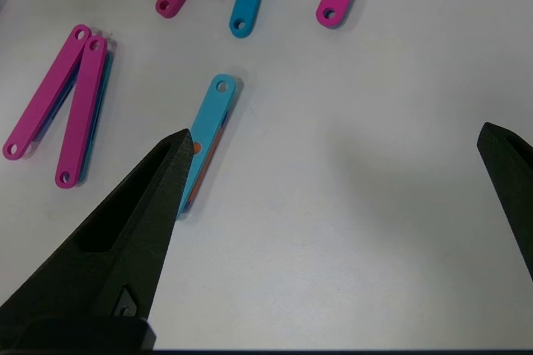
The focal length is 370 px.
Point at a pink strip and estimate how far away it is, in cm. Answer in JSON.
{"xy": [41, 105], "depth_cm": 31.1}
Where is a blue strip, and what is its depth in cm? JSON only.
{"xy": [244, 13], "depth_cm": 29.1}
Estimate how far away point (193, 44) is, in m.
0.305
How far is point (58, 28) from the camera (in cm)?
33.8
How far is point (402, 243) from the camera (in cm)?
24.5
